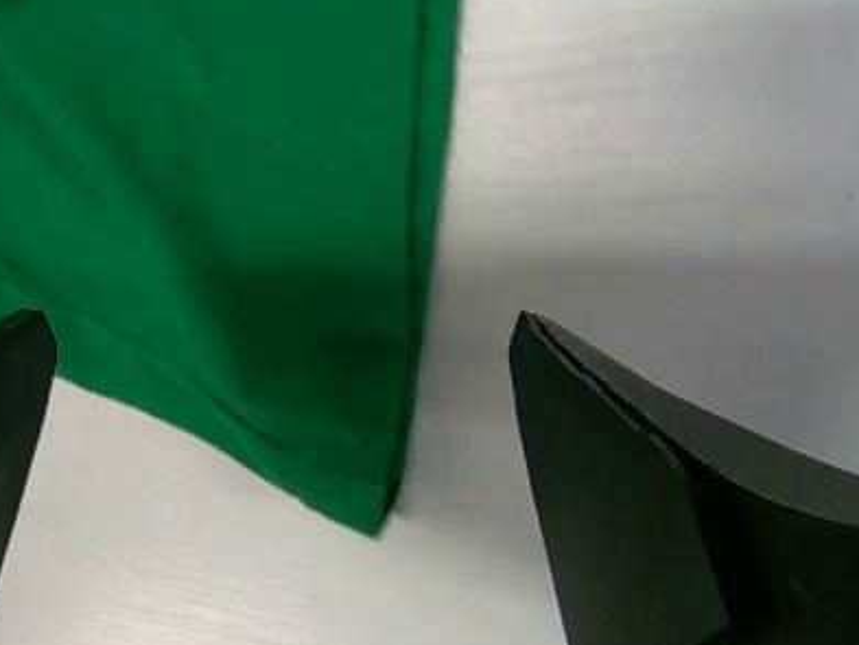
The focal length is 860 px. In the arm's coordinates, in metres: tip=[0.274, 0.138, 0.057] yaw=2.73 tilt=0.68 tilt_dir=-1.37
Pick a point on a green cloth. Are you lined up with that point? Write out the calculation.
Green cloth: pixel (42, 3)
Going straight down, the gripper lands at: (378, 248)
Gap right in the image ≈ -0.085 m
Gap up in the image ≈ 0.049 m
Image right, in the arm's axes = (cos(yaw), sin(yaw)) = (cos(2.73), sin(2.73)) = (-0.916, 0.400)
Image up, in the arm's axes = (-sin(yaw), cos(yaw)) = (-0.400, -0.916)
Move = gap right × image right + gap up × image up = -0.085 × (-0.916, 0.400) + 0.049 × (-0.400, -0.916) = (0.058, -0.079) m
New position = tip + move = (0.274, 0.138) + (0.058, -0.079) = (0.332, 0.059) m
Length of the move = √(0.058² + (-0.079)²) = 0.098 m
Lined up (within 0.02 m)? 0.098 ≥ 0.02, so no
